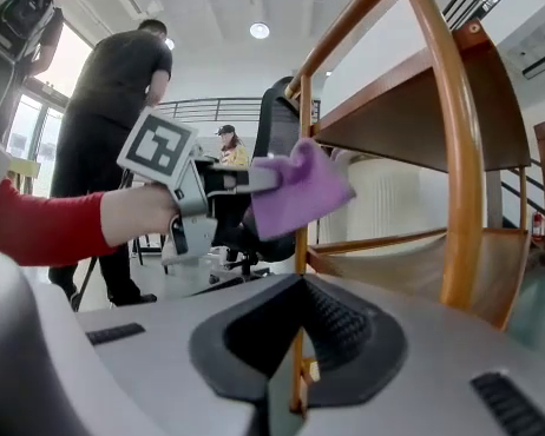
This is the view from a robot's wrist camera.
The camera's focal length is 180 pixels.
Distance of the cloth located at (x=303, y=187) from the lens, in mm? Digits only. 254
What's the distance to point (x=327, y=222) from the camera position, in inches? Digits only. 44.6
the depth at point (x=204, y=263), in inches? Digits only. 59.8
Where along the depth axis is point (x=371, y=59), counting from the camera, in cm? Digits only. 110.1
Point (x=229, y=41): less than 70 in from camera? no
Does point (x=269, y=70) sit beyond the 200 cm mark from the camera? yes
